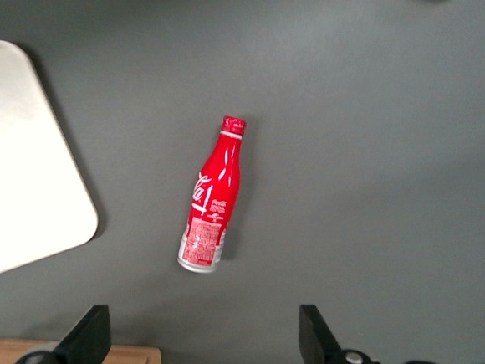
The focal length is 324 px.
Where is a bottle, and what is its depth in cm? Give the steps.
Location: (212, 200)
Opposite edges: (193, 271), (237, 118)
Span in the image = √((237 − 193)² + (271 − 118)²) = 159 px
Actual span ≈ 18.7 cm
Distance = focal length × actual span ÷ span in the image = 324 × 18.7 ÷ 159 = 38.1 cm
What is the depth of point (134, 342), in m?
0.461
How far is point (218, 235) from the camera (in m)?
0.381
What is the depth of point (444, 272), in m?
0.426
